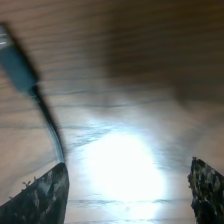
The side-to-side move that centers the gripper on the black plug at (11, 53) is 69 millimeters left.
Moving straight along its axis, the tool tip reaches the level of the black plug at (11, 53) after 54 millimeters.
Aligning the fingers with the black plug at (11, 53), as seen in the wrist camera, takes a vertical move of 52 millimeters up.
